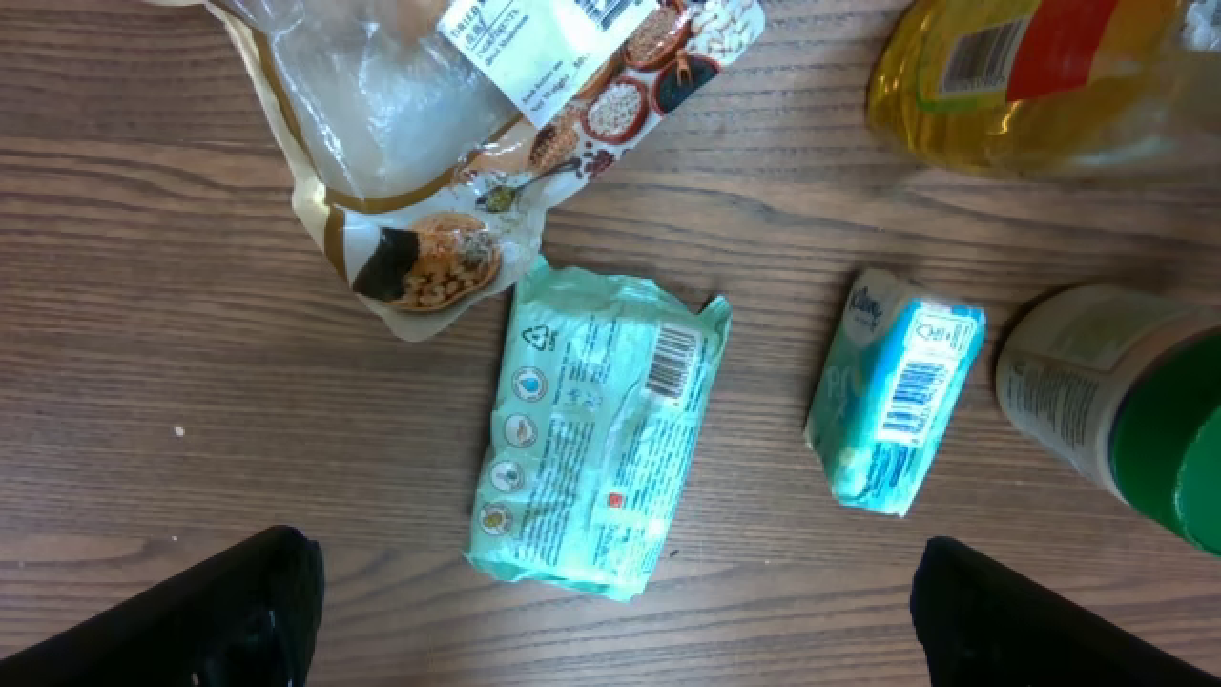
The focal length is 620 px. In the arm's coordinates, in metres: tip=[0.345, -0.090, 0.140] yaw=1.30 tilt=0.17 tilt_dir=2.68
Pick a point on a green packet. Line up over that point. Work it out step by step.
Green packet: at (613, 353)
Spot straight below the gripper: (598, 338)
Gap right in the picture ≈ 0.006 m
Gap up in the picture ≈ -0.006 m
Picture right, in the arm's axes = (cos(yaw), sin(yaw)) = (cos(1.30), sin(1.30)) = (0.267, 0.964)
Picture up, in the arm's axes = (-sin(yaw), cos(yaw)) = (-0.964, 0.267)
Move = gap right × picture right + gap up × picture up = 0.006 × (0.267, 0.964) + (-0.006) × (-0.964, 0.267) = (0.007, 0.004) m
New position = tip + move = (0.345, -0.090) + (0.007, 0.004) = (0.352, -0.086) m
Length of the move = √(0.007² + 0.004²) = 0.008 m
Lined up before the move (within 0.02 m)? 0.008 < 0.02, so yes
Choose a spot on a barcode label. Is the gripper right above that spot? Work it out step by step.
Barcode label: at (676, 350)
Spot straight below the gripper: (598, 338)
Gap right in the picture ≈ 0.027 m
Gap up in the picture ≈ -0.005 m
Picture right, in the arm's axes = (cos(yaw), sin(yaw)) = (cos(1.30), sin(1.30)) = (0.267, 0.964)
Picture up, in the arm's axes = (-sin(yaw), cos(yaw)) = (-0.964, 0.267)
Move = gap right × picture right + gap up × picture up = 0.027 × (0.267, 0.964) + (-0.005) × (-0.964, 0.267) = (0.012, 0.025) m
New position = tip + move = (0.345, -0.090) + (0.012, 0.025) = (0.357, -0.065) m
Length of the move = √(0.012² + 0.025²) = 0.028 m
Lined up (within 0.02 m)? 0.028 ≥ 0.02, so no
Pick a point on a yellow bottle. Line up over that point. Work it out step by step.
Yellow bottle: at (1044, 88)
Spot straight below the gripper: (598, 338)
Gap right in the picture ≈ 0.094 m
Gap up in the picture ≈ 0.075 m
Picture right, in the arm's axes = (cos(yaw), sin(yaw)) = (cos(1.30), sin(1.30)) = (0.267, 0.964)
Picture up, in the arm's axes = (-sin(yaw), cos(yaw)) = (-0.964, 0.267)
Move = gap right × picture right + gap up × picture up = 0.094 × (0.267, 0.964) + 0.075 × (-0.964, 0.267) = (-0.047, 0.111) m
New position = tip + move = (0.345, -0.090) + (-0.047, 0.111) = (0.298, 0.021) m
Length of the move = √((-0.047)² + 0.111²) = 0.121 m
Lined up before the move (within 0.02 m)? 0.121 ≥ 0.02, so no
